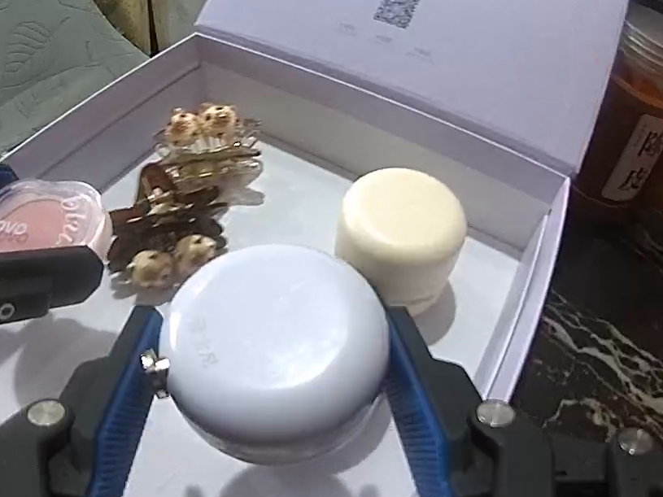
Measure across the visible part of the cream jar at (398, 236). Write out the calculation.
Physical span ≈ 5.1 cm
Opposite edges: (339, 213), (457, 259)
Span in the image = √((457 - 339)² + (259 - 213)²) = 127 px
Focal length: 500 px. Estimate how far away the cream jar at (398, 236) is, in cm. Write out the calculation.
Depth = focal length · physical span / span in the image = 500 · 5.1 / 127 = 20.1 cm
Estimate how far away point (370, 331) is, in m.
0.10
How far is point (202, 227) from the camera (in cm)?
22.6
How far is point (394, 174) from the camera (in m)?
0.21
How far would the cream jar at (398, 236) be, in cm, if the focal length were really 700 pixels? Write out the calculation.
Depth = focal length · physical span / span in the image = 700 · 5.1 / 127 = 28.1 cm
